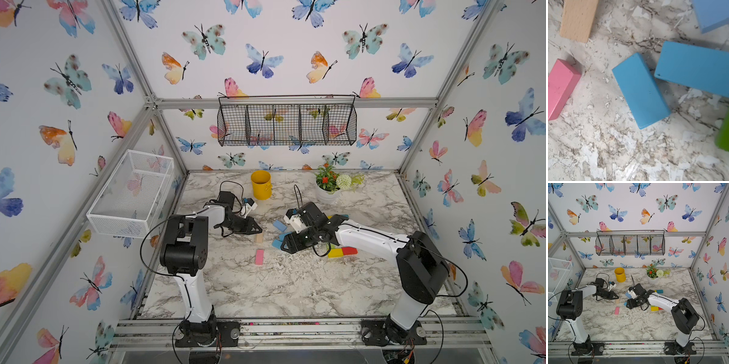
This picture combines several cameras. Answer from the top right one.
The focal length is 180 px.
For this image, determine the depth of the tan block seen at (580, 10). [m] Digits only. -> 0.156
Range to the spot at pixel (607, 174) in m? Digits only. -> 0.185
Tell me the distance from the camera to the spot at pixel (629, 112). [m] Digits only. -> 0.181
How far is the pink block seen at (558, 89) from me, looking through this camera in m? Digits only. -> 0.186
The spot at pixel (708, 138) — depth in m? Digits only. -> 0.164
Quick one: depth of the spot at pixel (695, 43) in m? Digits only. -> 0.169
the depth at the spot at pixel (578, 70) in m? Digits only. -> 0.197
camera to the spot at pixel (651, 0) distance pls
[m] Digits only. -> 0.179
